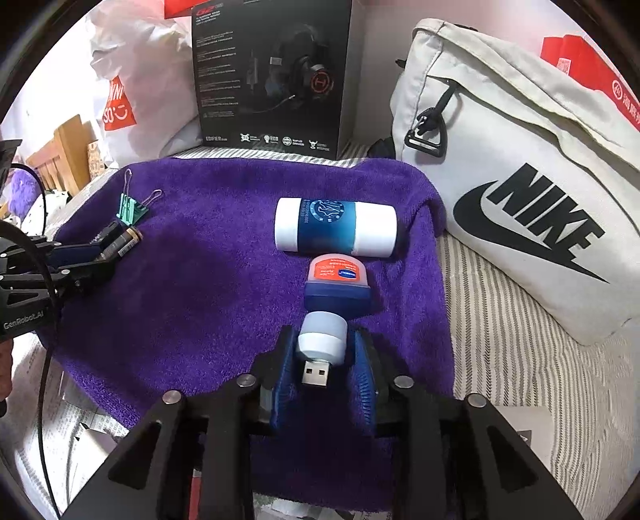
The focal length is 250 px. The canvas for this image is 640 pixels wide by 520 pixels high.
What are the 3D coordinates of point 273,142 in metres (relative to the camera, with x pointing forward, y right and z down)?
(0.282, -0.067, -0.168)

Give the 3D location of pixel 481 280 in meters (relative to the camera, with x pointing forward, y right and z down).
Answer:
(0.168, 0.124, 0.007)

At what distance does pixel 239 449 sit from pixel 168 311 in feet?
0.379

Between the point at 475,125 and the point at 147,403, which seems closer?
the point at 147,403

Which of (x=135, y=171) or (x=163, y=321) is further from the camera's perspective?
(x=135, y=171)

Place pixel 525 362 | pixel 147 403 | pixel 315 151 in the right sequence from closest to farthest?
pixel 147 403 < pixel 525 362 < pixel 315 151

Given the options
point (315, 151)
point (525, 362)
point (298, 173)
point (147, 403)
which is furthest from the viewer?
point (315, 151)

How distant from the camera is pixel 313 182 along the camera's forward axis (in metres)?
0.191

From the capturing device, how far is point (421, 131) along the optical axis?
0.156 meters

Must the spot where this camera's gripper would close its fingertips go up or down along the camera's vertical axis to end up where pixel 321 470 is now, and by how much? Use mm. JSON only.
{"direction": "down", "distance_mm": 52}

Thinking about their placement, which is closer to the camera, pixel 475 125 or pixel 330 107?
pixel 475 125

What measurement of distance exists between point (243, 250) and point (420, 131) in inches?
6.33

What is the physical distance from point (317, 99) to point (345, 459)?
0.311m

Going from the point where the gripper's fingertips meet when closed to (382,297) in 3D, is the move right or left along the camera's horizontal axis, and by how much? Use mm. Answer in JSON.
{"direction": "right", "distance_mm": 33}

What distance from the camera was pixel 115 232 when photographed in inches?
6.67

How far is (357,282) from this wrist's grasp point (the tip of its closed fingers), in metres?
0.035

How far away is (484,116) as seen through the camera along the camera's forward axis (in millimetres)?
123

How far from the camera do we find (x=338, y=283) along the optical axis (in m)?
0.128

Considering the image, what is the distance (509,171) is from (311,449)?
0.670 ft

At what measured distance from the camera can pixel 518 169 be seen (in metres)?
0.119

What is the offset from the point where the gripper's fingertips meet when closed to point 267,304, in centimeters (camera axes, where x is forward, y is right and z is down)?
(1.1, -3.5, -1.8)

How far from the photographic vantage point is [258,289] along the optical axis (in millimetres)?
147

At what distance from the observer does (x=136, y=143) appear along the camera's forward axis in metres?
0.243

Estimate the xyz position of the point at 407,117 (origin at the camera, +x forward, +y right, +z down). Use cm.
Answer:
(17.1, 6.9, -13.1)

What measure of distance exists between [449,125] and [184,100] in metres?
0.337

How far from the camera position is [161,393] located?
99 millimetres

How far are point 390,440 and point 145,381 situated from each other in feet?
0.437
